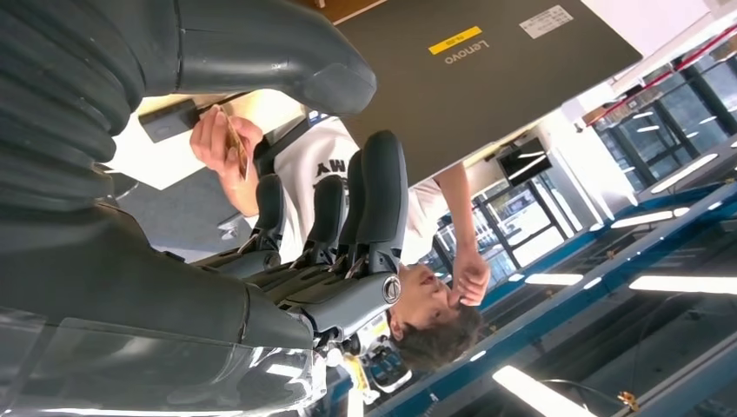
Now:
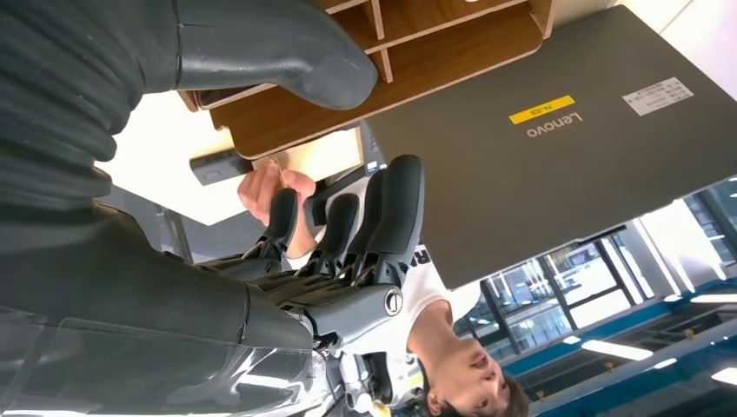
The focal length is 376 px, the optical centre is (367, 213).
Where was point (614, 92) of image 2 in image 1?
[511, 21]
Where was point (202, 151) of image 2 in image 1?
[150, 107]
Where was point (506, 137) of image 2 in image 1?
[428, 66]
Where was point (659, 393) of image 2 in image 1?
[590, 309]
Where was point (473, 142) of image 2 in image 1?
[400, 73]
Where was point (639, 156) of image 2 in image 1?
[534, 72]
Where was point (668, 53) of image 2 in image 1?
out of view
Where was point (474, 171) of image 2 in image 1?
[404, 97]
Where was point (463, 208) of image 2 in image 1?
[398, 128]
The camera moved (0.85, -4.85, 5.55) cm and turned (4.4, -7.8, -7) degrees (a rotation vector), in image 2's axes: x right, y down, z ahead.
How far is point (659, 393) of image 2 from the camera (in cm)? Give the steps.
Same point in image 1: (590, 309)
Lens distortion: small
Without the rotation = (590, 309) rotated by (-4.4, 7.8, 7) degrees = (656, 385)
Shift in y = 385 - 393 = -8 px, too small to triangulate
Depth ≈ 344.0 cm
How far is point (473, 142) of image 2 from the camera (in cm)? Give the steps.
Same point in image 1: (400, 73)
Lens distortion: small
Without the rotation = (400, 73) rotated by (-4.4, 7.8, 7) degrees = (466, 110)
Shift in y = 110 - 142 = -32 px
Pixels from centre = 110 - 213 = -103 px
Depth = (focal length * move down - pixels from centre * move ahead) / shift = (376 * (-4.85) - (-103) * 5.55) / (-32) = (-1823.6 - (-571.65)) / (-32) = -1251.95 / (-32) = 39.1 cm
